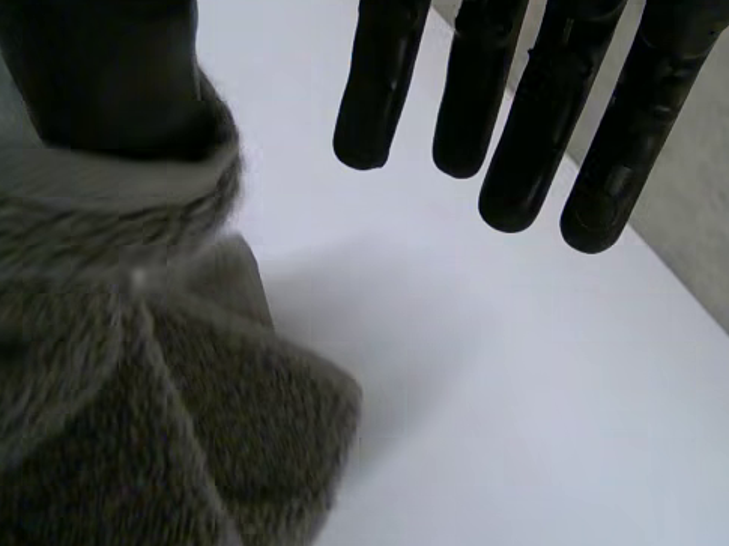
depth of the surface at [499, 369]
In meters, please. Format: JSON
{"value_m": 0.346}
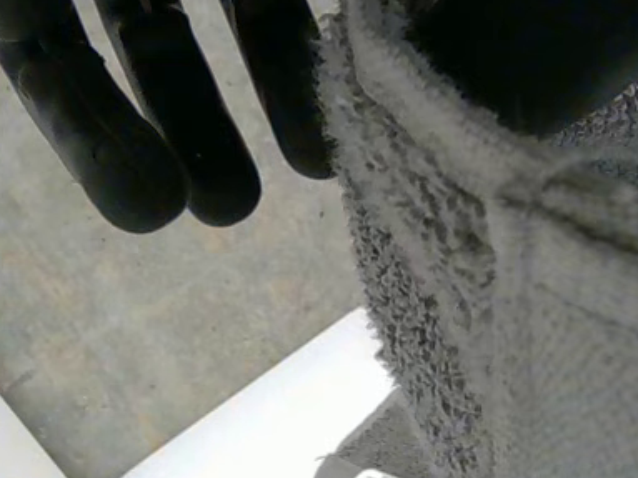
depth of the surface at [179, 367]
In meters, please. Format: JSON
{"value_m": 0.659}
